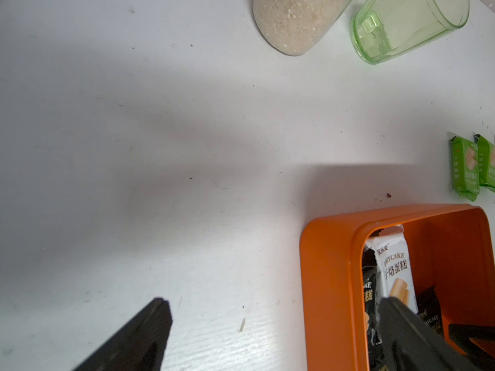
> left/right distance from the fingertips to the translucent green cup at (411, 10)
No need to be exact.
That's 11 cm to the right.
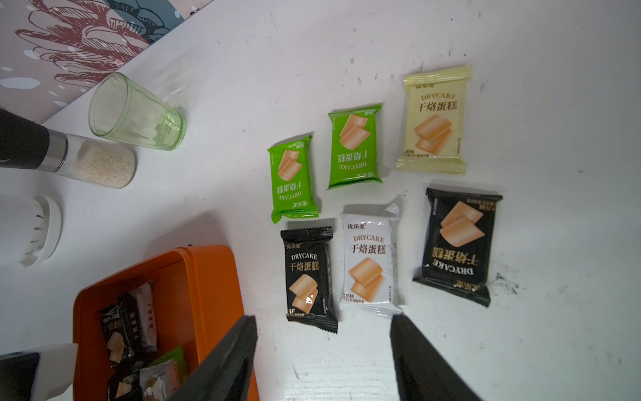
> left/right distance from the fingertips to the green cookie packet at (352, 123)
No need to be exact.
That's 3 cm to the right.
